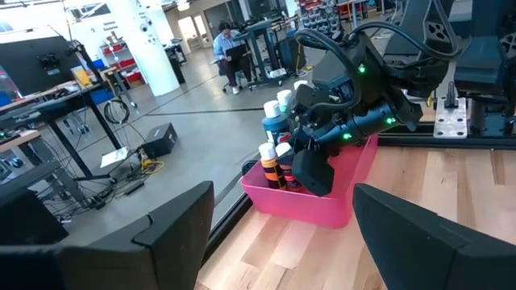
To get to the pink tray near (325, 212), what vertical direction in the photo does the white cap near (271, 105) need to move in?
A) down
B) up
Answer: A) down
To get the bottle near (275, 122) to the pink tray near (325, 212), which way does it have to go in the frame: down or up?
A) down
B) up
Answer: A) down
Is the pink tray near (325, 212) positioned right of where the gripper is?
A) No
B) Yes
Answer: B) Yes
